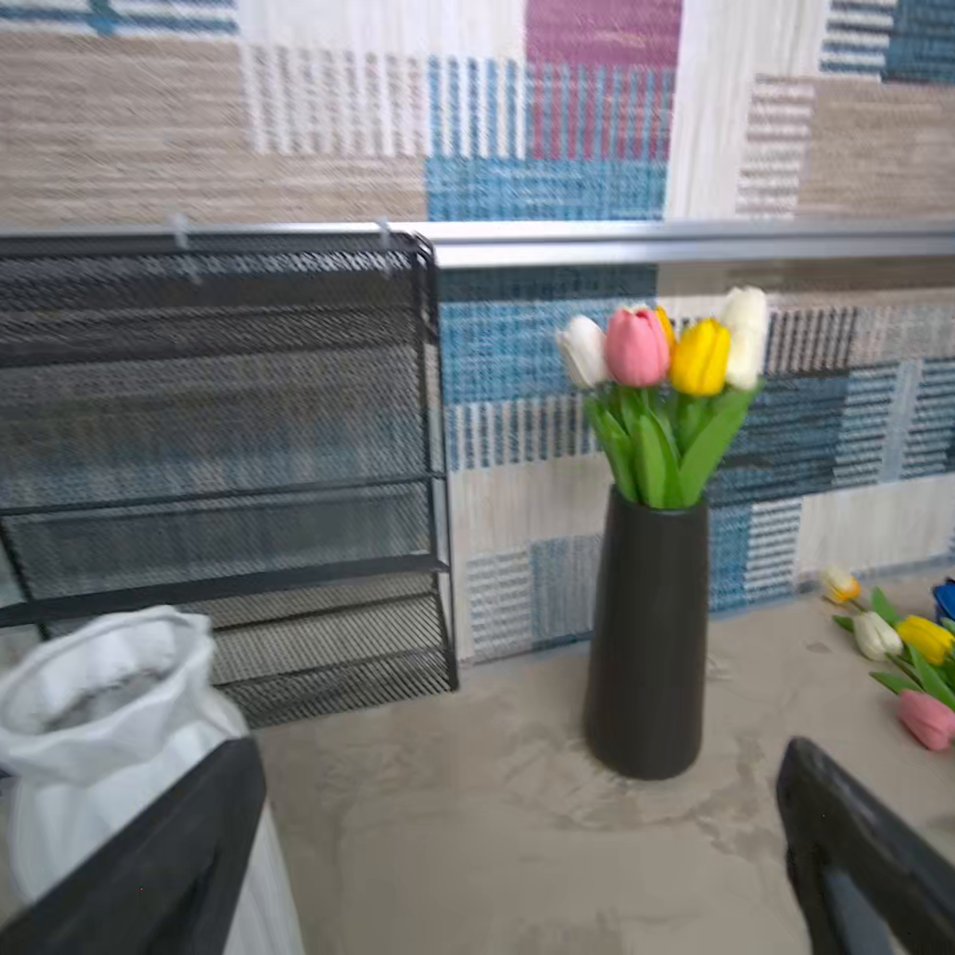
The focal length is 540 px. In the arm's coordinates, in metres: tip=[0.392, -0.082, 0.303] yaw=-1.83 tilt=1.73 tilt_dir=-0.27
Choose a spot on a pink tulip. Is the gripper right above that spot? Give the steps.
Pink tulip: pixel (637, 352)
Spot straight below the gripper: below the picture
Gap right in the picture ≈ 0.079 m
Gap up in the picture ≈ 0.247 m
Picture right, in the arm's axes = (cos(yaw), sin(yaw)) = (cos(-1.83), sin(-1.83)) = (-0.256, -0.967)
Picture up, in the arm's axes = (-sin(yaw), cos(yaw)) = (0.967, -0.256)
Move = gap right * picture right + gap up * picture up = 0.079 * (-0.256, -0.967) + 0.247 * (0.967, -0.256) = (0.219, -0.140) m
Goal = tip + move = (0.392, -0.082) + (0.219, -0.140) = (0.611, -0.222) m
Distance to move = sqrt(0.219^2 + (-0.140)^2) = 0.260 m
Lined up (within 0.02 m)? 0.260 >= 0.02, so no
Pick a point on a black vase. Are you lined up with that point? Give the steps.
Black vase: pixel (652, 571)
Spot straight below the gripper: below the picture
Gap right in the picture ≈ 0.099 m
Gap up in the picture ≈ 0.256 m
Picture right, in the arm's axes = (cos(yaw), sin(yaw)) = (cos(-1.83), sin(-1.83)) = (-0.256, -0.967)
Picture up, in the arm's axes = (-sin(yaw), cos(yaw)) = (0.967, -0.256)
Move = gap right * picture right + gap up * picture up = 0.099 * (-0.256, -0.967) + 0.256 * (0.967, -0.256) = (0.222, -0.161) m
Goal = tip + move = (0.392, -0.082) + (0.222, -0.161) = (0.614, -0.243) m
Distance to move = sqrt(0.222^2 + (-0.161)^2) = 0.274 m
Lined up (within 0.02 m)? 0.274 >= 0.02, so no
